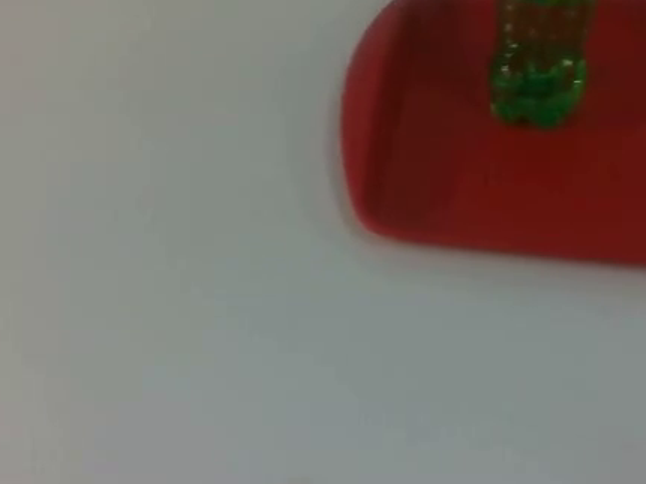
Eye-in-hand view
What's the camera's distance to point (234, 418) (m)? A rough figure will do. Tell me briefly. I'd estimate 0.46 m.
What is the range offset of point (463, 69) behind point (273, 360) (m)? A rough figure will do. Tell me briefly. Close to 0.15 m.
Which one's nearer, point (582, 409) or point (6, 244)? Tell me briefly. Point (582, 409) sits closer.
